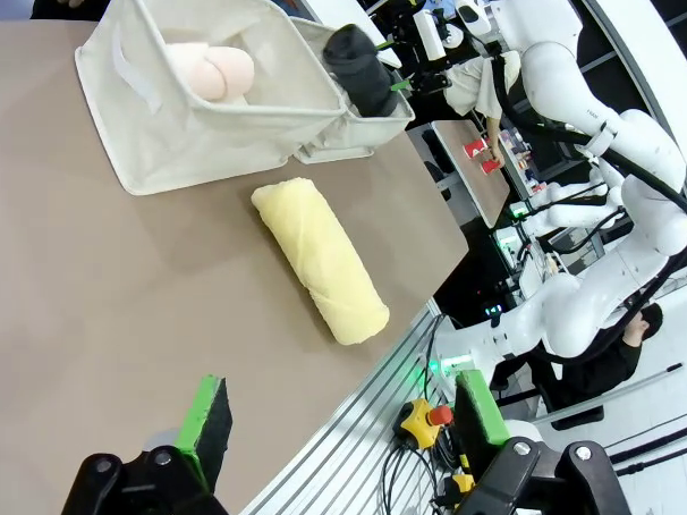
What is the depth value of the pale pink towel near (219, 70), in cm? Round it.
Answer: 46 centimetres
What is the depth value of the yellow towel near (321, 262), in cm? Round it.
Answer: 48 centimetres
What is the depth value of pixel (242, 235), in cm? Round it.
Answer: 48 centimetres
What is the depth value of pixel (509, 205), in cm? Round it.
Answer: 238 centimetres
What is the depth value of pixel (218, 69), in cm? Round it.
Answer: 46 centimetres
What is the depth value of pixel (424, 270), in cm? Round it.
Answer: 82 centimetres
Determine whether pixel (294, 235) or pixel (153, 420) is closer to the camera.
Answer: Pixel (153, 420)
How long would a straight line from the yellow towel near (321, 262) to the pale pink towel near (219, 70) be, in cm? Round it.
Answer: 27 centimetres
